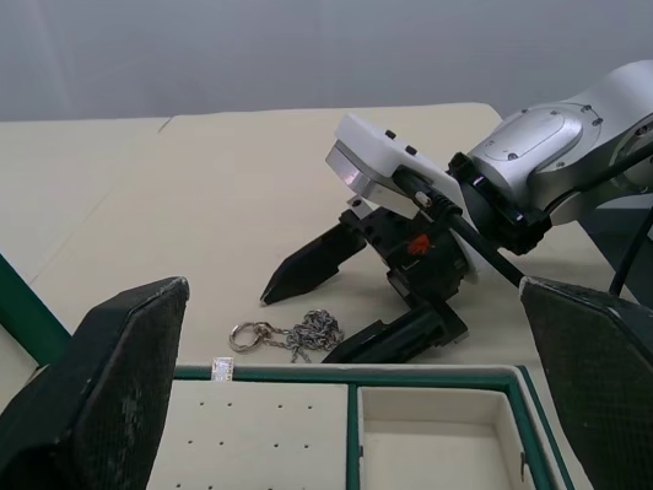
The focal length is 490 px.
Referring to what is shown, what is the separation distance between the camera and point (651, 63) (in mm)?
244

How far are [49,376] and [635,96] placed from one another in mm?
264

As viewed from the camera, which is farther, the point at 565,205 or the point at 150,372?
the point at 565,205

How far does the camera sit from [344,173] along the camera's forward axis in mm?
207

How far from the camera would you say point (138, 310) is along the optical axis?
0.075m

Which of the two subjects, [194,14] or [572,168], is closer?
[572,168]

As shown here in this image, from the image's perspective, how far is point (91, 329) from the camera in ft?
0.230

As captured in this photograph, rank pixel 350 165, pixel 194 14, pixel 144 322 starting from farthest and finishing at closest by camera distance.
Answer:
pixel 194 14 → pixel 350 165 → pixel 144 322

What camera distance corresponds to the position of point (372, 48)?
918 mm

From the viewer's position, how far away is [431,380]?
0.219 m

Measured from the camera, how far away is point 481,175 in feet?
0.804

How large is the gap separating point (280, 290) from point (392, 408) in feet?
0.356

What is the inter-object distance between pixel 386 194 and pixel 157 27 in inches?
34.44

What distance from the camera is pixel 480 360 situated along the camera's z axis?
0.250 meters

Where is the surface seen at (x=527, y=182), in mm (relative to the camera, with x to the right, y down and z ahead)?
(98, -30, 238)

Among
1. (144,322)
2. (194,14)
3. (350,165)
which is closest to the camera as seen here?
(144,322)

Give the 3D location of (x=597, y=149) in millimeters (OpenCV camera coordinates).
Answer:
(126, -45, 228)

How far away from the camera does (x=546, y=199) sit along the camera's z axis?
0.790 feet

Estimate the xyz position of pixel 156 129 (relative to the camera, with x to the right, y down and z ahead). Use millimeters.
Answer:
(-202, -136, 566)

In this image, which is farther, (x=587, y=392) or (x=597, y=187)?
(x=597, y=187)

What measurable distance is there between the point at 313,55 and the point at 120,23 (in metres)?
0.371

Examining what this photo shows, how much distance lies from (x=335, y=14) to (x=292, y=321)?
30.07 inches

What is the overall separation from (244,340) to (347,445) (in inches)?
4.08
